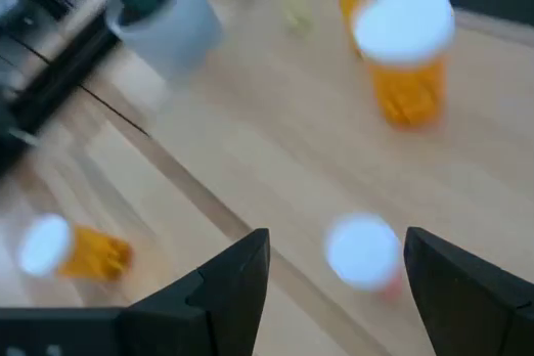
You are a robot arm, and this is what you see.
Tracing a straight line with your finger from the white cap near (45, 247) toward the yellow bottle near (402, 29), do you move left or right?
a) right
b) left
a
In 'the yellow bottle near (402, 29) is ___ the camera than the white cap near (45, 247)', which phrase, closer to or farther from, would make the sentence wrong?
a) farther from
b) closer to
a
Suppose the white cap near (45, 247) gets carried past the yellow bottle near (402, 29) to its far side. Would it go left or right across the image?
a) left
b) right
b
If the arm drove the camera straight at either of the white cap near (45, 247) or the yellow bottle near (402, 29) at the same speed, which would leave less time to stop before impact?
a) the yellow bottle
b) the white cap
a
